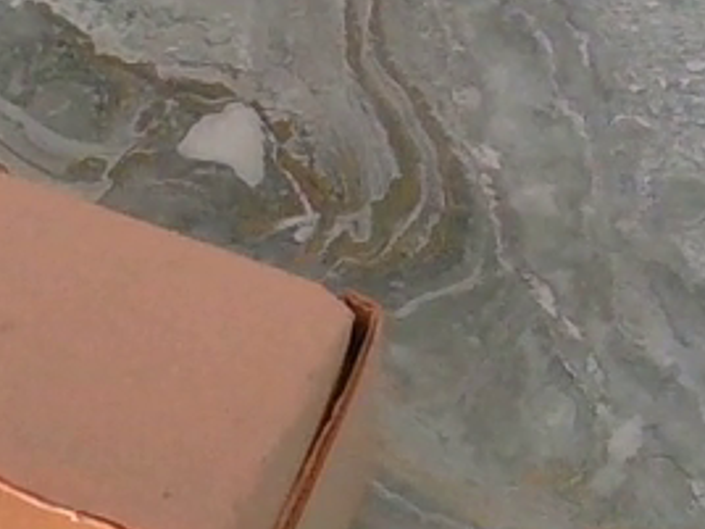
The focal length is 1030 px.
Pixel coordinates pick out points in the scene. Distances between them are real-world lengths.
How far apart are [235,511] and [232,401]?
0.012m

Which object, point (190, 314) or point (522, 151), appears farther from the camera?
point (522, 151)

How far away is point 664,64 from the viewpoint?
0.769 feet

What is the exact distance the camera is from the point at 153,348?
98mm

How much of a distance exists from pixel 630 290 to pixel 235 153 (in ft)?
0.292

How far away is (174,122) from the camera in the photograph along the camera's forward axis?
0.237 meters

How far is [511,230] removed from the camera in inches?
8.74

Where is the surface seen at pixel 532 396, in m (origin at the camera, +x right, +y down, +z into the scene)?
(0.035, 0.026, 0.209)

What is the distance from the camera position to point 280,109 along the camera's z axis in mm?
237

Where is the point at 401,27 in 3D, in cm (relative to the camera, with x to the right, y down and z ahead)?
(1.1, -5.5, 24.2)

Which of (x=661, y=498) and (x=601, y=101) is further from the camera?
(x=601, y=101)

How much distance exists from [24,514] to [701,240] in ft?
0.546

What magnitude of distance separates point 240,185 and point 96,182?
0.034 m

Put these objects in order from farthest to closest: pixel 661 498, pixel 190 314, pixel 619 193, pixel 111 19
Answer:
pixel 111 19
pixel 619 193
pixel 661 498
pixel 190 314

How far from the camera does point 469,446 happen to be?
0.675 ft

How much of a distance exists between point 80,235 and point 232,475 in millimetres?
33

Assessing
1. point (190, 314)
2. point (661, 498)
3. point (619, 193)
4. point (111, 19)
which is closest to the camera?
point (190, 314)

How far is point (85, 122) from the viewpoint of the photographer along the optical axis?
0.239 m

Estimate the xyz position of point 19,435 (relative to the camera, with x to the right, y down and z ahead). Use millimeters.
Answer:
(-30, 15, 89)

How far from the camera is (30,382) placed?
0.093m

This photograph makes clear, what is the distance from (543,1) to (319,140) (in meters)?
0.060

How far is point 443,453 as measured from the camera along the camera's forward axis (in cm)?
20.5

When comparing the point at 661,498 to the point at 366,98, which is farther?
the point at 366,98
